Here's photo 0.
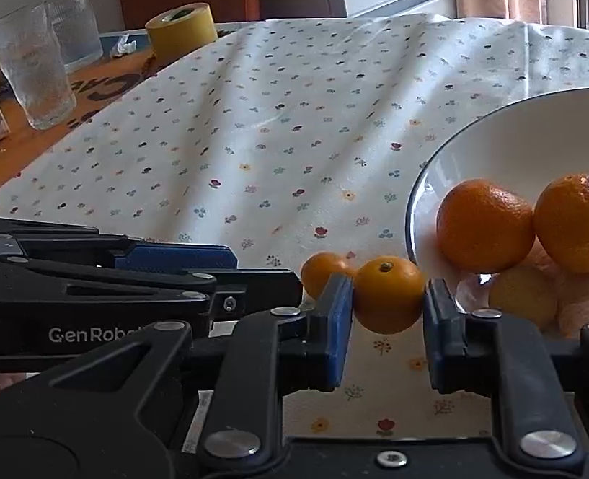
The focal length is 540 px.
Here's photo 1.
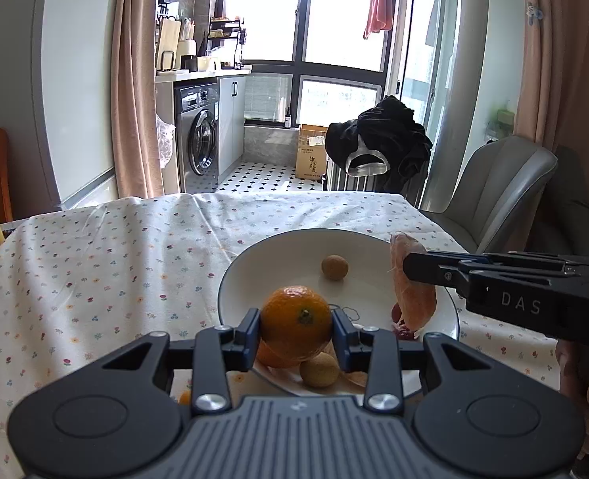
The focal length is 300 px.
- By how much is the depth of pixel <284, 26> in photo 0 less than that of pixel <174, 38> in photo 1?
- 68.0 cm.
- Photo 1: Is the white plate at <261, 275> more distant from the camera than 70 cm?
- No.
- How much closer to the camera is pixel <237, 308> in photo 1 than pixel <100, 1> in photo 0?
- 103.0 cm.
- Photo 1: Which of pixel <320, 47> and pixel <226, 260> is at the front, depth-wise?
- Pixel <226, 260>.
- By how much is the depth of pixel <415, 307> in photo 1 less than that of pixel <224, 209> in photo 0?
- 14.9 cm.
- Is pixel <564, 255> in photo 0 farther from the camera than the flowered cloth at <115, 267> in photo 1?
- No.
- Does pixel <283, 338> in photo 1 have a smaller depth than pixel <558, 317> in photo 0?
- Yes.
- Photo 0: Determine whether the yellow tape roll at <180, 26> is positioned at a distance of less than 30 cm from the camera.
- No.
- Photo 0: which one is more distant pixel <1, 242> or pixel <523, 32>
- Pixel <523, 32>.
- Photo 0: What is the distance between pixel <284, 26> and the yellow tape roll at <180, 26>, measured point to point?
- 12.4 cm.
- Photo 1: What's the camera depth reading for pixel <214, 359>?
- 7.7 cm.
